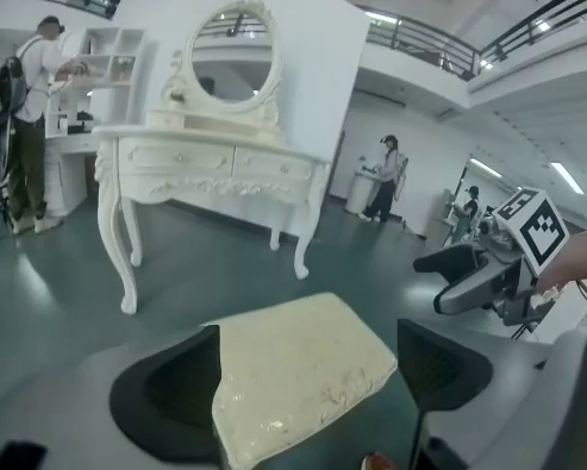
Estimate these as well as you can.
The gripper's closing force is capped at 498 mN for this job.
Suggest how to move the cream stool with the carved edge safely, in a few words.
Grip it firmly and keep it level.

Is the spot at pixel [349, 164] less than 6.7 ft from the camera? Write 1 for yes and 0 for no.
0

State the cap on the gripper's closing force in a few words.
498 mN

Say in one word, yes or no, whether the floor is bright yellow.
No

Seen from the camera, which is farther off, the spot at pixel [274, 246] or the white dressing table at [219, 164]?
spot at pixel [274, 246]

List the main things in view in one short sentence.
There is a white dressing table with an oval mirror, a cream stool, gripper jaws, a black-and-white marker and a few people in caps.

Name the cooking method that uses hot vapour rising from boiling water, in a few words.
Steaming

